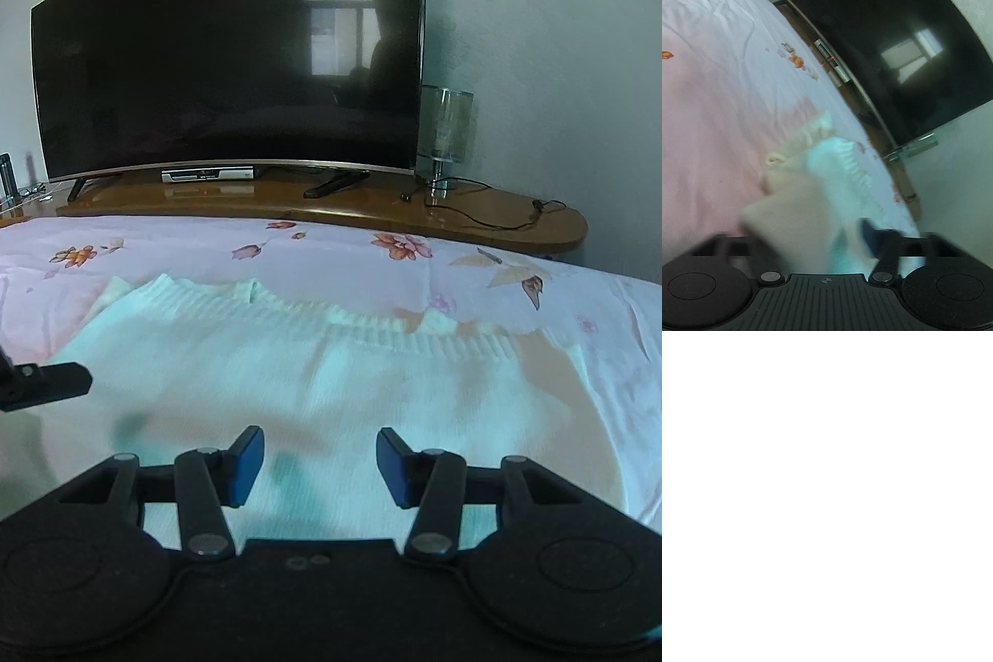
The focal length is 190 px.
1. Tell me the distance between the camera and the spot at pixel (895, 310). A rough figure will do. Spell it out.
four centimetres
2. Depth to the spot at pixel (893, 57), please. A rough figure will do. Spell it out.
seventy-three centimetres
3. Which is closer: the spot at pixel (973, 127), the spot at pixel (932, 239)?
the spot at pixel (932, 239)
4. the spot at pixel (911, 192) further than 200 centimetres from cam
no
